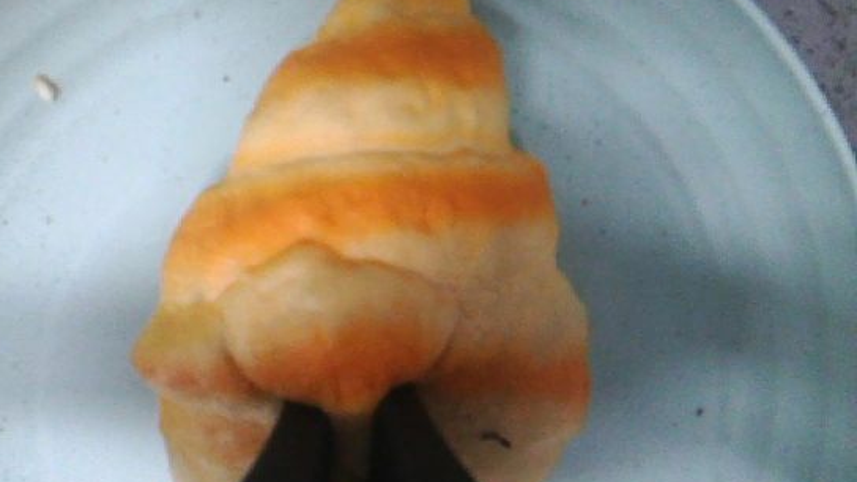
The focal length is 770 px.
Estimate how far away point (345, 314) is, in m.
0.10
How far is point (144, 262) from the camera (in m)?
0.15
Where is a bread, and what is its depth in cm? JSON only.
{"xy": [369, 252], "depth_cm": 10.7}
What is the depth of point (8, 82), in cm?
13.6
